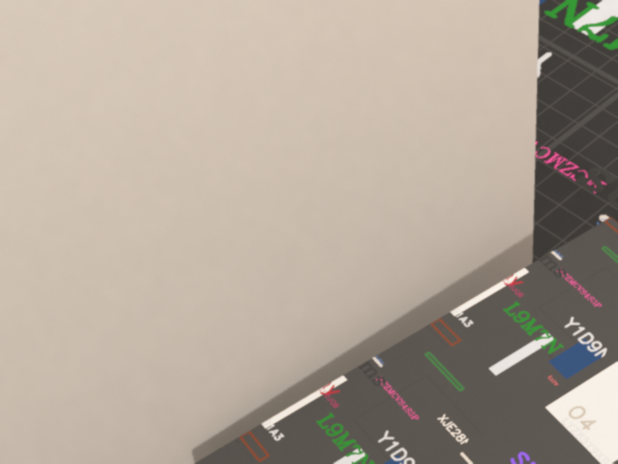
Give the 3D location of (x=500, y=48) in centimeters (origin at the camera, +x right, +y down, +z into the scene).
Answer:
(6.1, -5.8, 48.3)

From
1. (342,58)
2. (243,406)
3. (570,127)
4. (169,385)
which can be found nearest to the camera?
(342,58)

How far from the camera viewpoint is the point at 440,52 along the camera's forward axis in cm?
46.4

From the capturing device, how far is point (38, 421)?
0.439m

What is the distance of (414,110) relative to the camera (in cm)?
47.2

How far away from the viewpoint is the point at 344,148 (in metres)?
0.460

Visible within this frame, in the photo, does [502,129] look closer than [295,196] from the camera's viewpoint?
No

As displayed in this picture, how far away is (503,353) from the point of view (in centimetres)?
50.3

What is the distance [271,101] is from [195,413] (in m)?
0.114

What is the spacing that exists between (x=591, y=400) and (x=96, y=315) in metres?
0.163

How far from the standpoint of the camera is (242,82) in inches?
16.33

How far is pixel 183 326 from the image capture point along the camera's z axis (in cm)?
45.8

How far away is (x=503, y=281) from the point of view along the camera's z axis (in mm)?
523

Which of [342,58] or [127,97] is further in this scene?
[342,58]

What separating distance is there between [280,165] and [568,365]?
12.3cm

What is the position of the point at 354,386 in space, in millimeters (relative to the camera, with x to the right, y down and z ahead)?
(15, 50, 499)

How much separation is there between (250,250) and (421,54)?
0.255 ft

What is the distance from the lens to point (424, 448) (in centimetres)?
48.0

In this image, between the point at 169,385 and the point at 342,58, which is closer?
the point at 342,58

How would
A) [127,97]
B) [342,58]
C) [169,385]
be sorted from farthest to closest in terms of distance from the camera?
[169,385] → [342,58] → [127,97]

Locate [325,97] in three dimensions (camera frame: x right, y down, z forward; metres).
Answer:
(0.005, -0.039, 0.441)

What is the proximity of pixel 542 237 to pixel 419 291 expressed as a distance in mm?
109
